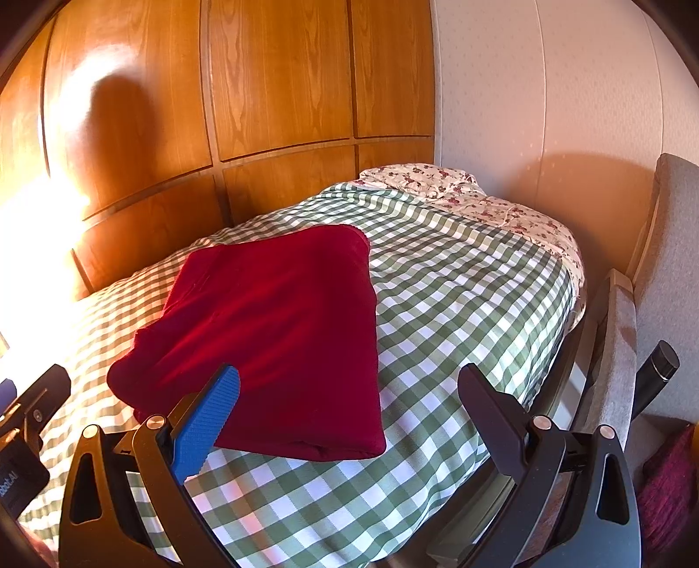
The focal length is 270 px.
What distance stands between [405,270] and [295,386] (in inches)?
9.83

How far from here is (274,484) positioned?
15.1 cm

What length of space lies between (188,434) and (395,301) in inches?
10.87

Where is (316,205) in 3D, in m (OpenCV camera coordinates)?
(-0.074, -0.194, 0.578)

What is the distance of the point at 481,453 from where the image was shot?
202 millimetres

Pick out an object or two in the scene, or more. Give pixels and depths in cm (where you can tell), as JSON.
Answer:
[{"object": "grey upholstered chair", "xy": [655, 283]}, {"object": "floral pillow", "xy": [458, 197], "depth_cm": 59.9}, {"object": "bedspread", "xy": [458, 314], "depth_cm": 29.1}, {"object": "dark red cushion", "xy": [668, 489]}]

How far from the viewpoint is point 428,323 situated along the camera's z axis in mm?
282

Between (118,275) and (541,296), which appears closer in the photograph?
(541,296)

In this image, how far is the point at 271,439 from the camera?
14.7 cm

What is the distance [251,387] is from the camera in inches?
6.46

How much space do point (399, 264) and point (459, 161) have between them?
67.1cm

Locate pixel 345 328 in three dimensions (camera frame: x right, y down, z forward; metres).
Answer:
(-0.003, 0.028, 0.211)

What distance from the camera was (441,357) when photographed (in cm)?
24.5

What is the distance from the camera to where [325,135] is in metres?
0.615

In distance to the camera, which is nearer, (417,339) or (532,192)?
(417,339)

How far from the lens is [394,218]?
53.0 centimetres

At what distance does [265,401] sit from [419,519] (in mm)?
161

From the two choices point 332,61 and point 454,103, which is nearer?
point 332,61
